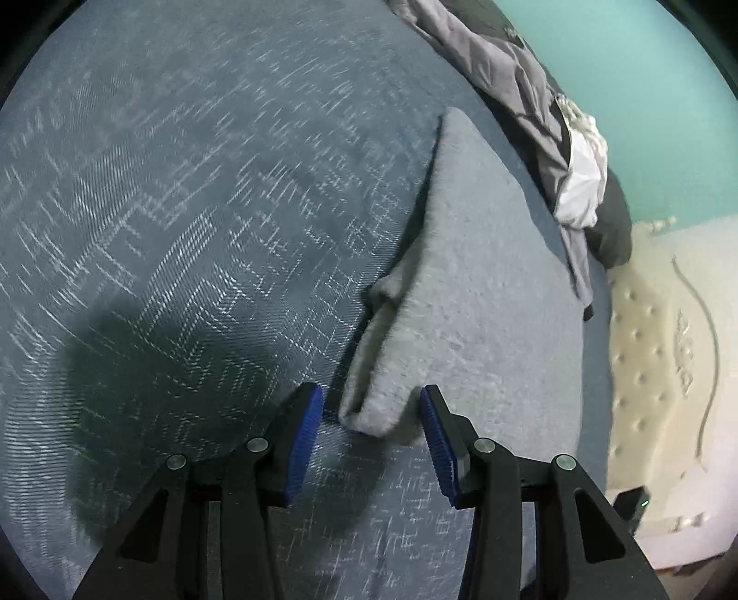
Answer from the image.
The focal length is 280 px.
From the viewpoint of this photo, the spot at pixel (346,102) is 14.3 cm away.
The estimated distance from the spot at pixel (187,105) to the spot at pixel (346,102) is 10.1 cm.
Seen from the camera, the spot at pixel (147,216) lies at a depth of 7.3 cm.
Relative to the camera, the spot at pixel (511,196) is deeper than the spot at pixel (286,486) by 18.4 cm.
